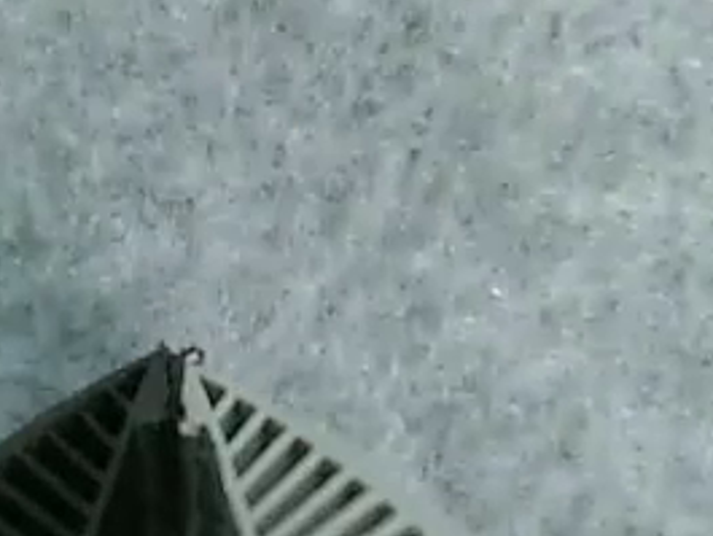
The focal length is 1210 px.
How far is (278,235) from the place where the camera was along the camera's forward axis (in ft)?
0.459

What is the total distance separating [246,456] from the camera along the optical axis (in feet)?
0.368

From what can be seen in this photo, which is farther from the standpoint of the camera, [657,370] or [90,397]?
[657,370]

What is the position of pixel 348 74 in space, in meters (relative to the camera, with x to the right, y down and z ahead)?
(-0.001, -0.023, 0.142)

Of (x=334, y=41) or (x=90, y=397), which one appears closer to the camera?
(x=90, y=397)

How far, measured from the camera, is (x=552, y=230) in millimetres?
142

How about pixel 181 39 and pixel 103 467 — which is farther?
pixel 181 39

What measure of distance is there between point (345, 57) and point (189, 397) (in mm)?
46

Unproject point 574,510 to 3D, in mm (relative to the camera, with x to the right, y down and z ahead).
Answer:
(24, 27, 140)

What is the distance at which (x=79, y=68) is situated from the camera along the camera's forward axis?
140 mm

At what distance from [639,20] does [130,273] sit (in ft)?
0.218

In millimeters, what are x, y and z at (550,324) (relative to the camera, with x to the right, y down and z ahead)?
(22, 6, 141)

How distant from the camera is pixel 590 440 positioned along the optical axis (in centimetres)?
14.1

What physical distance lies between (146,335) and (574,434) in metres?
0.050

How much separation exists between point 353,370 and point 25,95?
0.050 m

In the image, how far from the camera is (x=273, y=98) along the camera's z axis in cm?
14.1

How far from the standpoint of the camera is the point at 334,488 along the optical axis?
4.07 inches

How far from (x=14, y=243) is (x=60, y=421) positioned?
0.031 m

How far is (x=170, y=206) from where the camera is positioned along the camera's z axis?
13.9 cm

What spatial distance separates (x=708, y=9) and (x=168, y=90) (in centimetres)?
6.4

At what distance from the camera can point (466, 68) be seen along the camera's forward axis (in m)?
0.143
